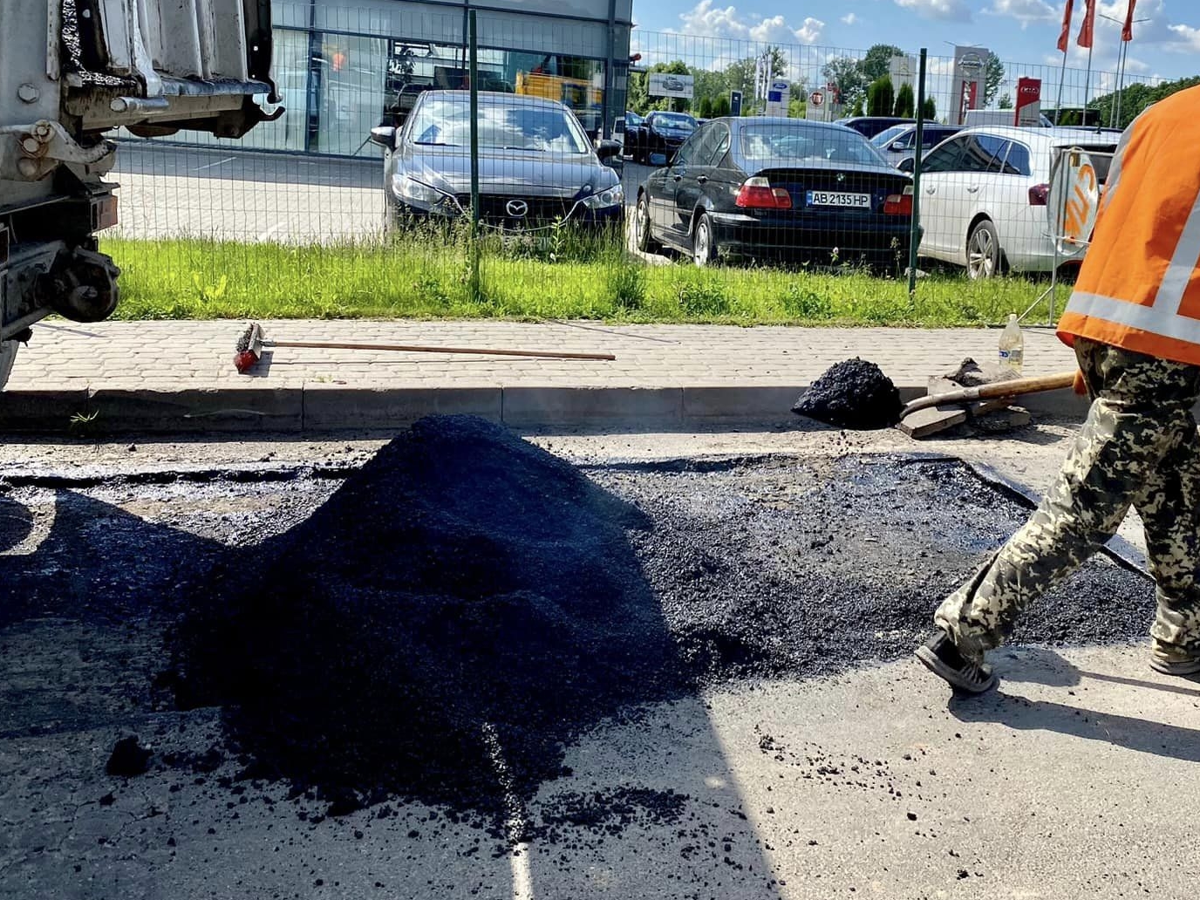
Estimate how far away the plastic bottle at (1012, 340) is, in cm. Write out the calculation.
Edges: (1010, 314), (1010, 376)
True size ≈ 34.8 cm
Size in pixels = 376 - 314 = 62 px
Focal length ≈ 1270 px
Distance = focal length * true size / size in pixels = 1270 * 34.8 / 62 = 712.8 cm
